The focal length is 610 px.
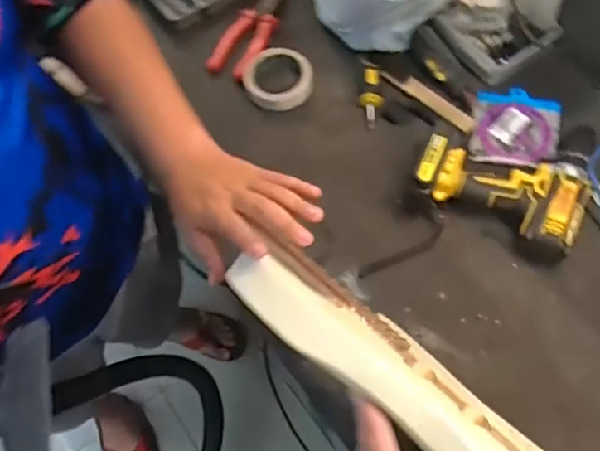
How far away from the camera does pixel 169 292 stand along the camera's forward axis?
1.058 metres

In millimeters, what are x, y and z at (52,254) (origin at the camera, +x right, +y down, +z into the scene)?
(-239, 28, 588)

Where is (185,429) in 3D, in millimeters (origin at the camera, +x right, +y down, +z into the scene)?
(-268, 477, 1419)

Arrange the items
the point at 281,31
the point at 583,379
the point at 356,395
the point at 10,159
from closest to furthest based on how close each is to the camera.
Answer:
the point at 356,395 → the point at 10,159 → the point at 583,379 → the point at 281,31

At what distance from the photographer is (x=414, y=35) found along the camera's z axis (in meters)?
0.894

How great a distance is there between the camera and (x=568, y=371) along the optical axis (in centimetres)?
69.3

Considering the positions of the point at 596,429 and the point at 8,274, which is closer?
the point at 8,274

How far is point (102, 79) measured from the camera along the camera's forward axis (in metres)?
0.594

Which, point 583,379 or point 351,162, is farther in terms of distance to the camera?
point 351,162

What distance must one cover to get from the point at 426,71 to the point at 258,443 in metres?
0.965

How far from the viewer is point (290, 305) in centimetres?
48.1

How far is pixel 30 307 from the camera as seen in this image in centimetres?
59.9

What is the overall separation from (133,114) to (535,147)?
1.743ft

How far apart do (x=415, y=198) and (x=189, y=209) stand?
1.151 ft

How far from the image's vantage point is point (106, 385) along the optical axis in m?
1.007

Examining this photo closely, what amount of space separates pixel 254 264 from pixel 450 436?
0.642 feet

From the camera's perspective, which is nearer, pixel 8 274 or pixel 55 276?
pixel 8 274

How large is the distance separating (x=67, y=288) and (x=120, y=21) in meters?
0.283

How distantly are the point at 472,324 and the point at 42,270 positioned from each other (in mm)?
477

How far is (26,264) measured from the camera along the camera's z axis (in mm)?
566

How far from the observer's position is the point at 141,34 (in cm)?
58.8

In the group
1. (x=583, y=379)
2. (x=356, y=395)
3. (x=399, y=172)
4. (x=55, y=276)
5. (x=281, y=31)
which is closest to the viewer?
(x=356, y=395)

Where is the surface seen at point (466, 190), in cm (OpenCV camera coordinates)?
(20.6, -4.4, 75.4)
